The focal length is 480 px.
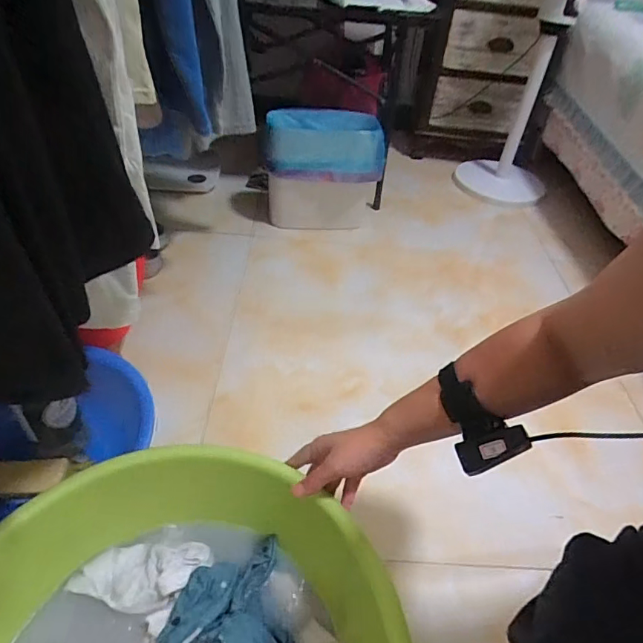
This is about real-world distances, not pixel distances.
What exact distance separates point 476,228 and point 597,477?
2.730 ft

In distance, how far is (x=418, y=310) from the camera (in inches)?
42.98

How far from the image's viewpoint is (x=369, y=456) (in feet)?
1.709

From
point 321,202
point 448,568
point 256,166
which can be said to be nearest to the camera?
point 448,568

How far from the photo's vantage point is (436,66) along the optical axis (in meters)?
1.389

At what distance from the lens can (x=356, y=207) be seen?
1.284m

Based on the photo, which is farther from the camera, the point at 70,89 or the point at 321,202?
the point at 321,202

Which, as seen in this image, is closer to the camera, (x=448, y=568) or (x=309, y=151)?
(x=448, y=568)

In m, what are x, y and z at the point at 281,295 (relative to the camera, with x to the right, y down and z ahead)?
(-0.091, -0.060, 1.084)

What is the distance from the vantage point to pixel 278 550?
61.6cm

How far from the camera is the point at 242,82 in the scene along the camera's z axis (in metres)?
0.937

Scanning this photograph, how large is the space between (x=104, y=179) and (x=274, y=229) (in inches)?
32.61

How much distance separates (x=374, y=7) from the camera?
1.116 meters

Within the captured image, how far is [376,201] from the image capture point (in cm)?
132.0

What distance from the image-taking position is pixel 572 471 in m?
0.757

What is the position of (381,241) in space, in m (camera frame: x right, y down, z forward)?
(0.163, -0.218, 1.307)

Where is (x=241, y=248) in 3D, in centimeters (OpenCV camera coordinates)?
(-19.6, -18.0, 118.0)

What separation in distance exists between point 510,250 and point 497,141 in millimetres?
495

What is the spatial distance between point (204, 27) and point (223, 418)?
60.9cm

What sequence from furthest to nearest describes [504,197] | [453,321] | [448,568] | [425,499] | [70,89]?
[504,197]
[453,321]
[425,499]
[448,568]
[70,89]

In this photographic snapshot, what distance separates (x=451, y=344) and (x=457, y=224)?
545 mm

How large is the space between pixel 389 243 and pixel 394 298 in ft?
0.779
